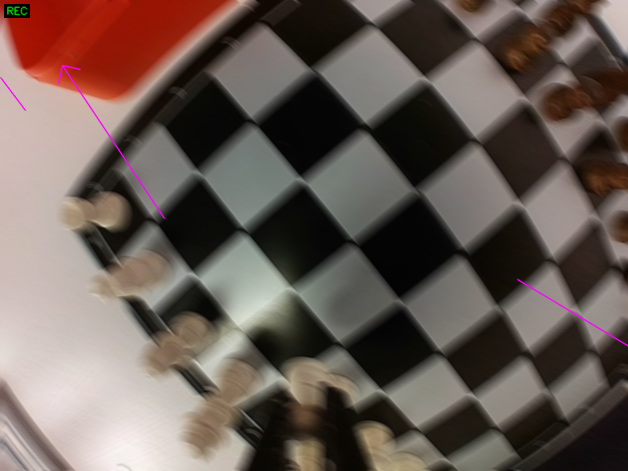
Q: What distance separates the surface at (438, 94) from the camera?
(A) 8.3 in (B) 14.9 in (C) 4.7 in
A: C
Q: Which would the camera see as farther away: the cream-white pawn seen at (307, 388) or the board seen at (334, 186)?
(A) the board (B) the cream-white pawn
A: A
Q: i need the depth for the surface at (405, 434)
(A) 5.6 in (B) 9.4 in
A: A
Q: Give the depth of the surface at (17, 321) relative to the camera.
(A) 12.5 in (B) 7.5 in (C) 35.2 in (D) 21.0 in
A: B
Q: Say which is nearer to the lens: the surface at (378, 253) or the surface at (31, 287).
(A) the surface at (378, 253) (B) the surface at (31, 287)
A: A
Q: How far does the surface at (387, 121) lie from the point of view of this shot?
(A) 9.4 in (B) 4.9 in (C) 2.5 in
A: B
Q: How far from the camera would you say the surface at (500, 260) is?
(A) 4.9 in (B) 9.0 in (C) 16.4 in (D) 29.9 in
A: A
